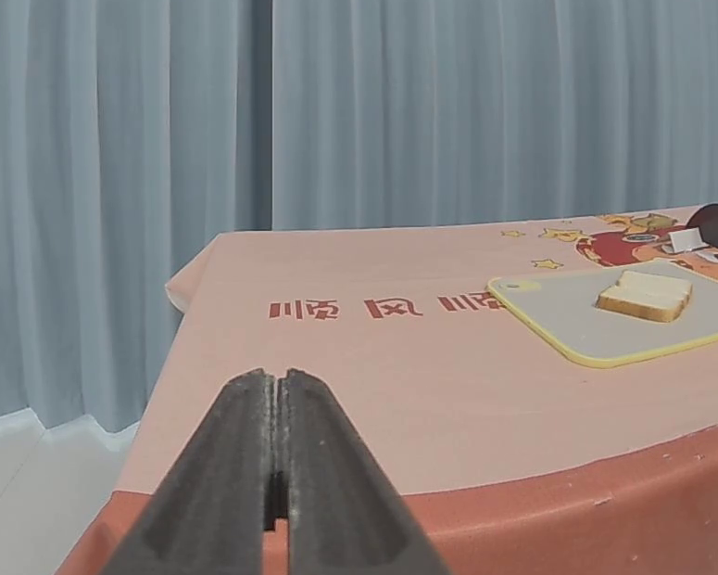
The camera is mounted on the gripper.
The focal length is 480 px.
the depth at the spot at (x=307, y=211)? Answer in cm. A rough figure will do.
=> That's 124 cm.
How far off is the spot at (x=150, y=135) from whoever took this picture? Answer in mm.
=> Roughly 1096 mm.
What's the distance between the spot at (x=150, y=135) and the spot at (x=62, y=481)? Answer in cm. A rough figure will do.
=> Somewhere around 97 cm.
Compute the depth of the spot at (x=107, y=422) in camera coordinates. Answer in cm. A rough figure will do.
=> Looks like 135 cm.
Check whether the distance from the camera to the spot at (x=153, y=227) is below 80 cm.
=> No
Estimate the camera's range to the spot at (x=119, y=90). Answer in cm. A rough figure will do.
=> Somewhere near 106 cm.
